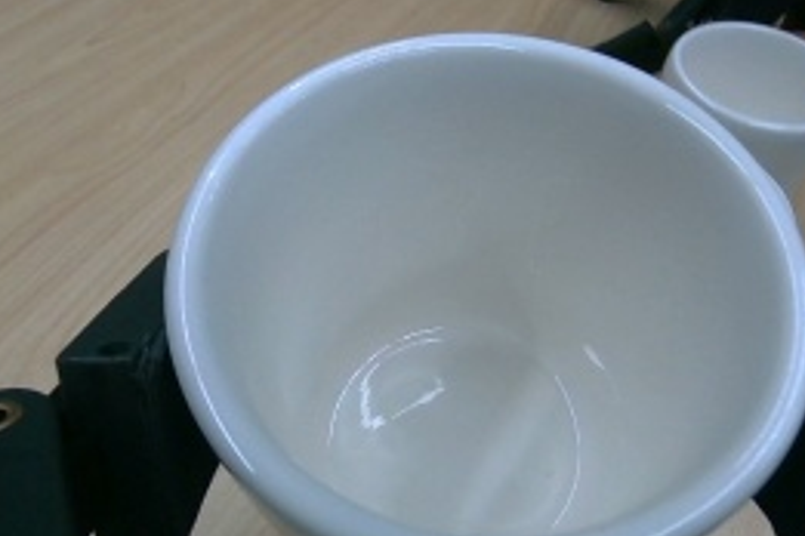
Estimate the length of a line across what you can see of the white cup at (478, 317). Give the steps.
Real size ~ 7.8 cm
Edges: (205, 432), (783, 191)
Apparent size = sqrt((783 - 205)**2 + (432 - 191)**2) = 626 px
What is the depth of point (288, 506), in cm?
6.5
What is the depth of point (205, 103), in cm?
31.5
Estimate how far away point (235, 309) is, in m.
0.089
